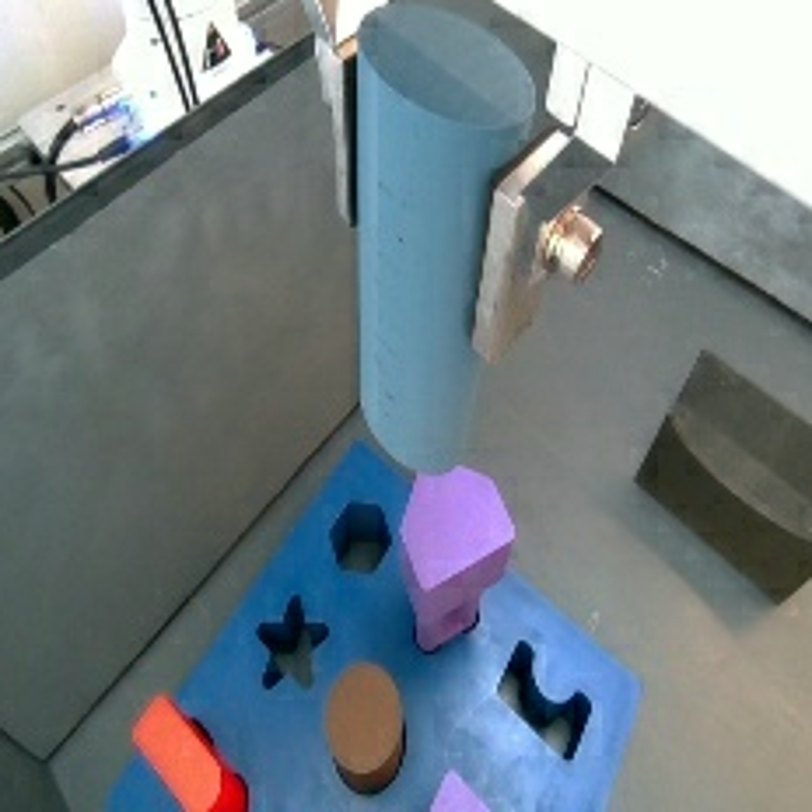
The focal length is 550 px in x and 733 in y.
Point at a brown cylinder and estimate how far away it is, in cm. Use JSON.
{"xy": [365, 715], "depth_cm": 28.2}
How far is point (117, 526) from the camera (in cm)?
38.3
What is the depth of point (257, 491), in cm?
43.8
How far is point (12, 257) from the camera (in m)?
0.351
